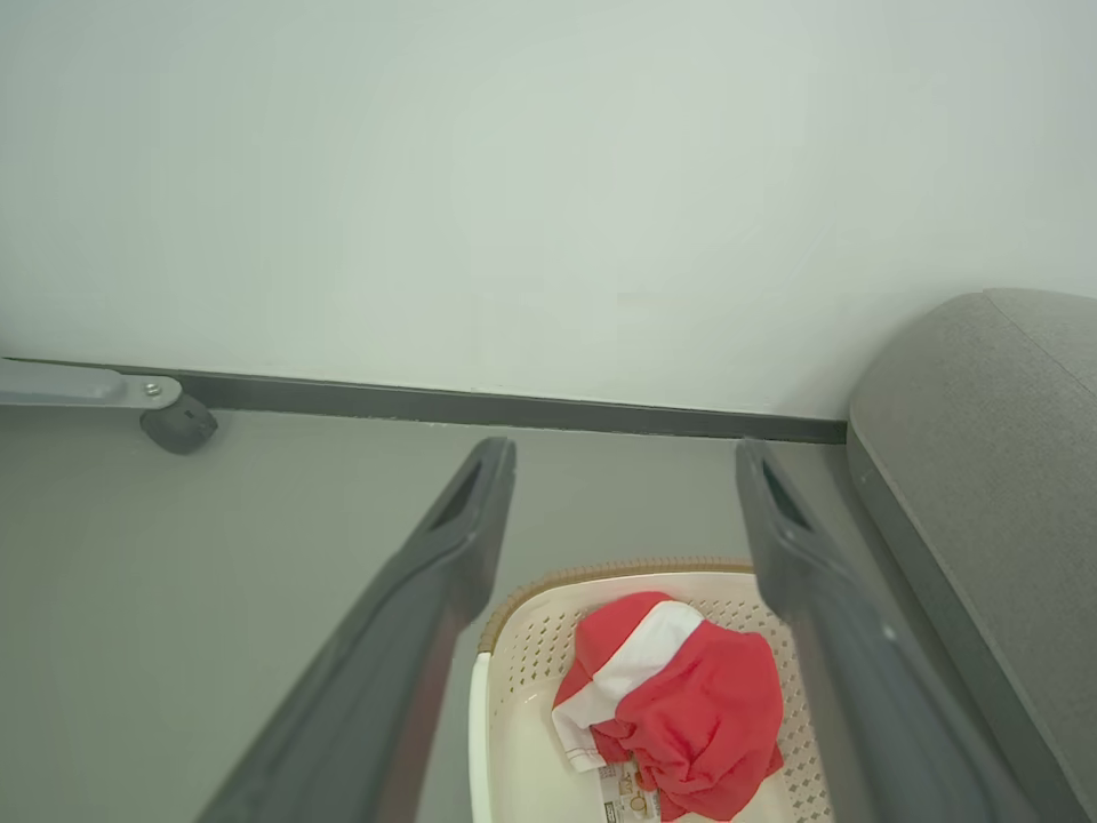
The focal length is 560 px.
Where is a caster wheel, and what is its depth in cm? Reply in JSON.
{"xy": [177, 424], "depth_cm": 54.3}
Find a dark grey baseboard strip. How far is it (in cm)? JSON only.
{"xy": [223, 390], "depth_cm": 59.7}
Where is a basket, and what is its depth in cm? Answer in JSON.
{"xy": [528, 786], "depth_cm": 44.5}
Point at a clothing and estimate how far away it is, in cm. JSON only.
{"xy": [670, 698], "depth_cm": 41.7}
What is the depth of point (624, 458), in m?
0.731
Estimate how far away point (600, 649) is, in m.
0.434
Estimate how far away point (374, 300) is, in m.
0.561
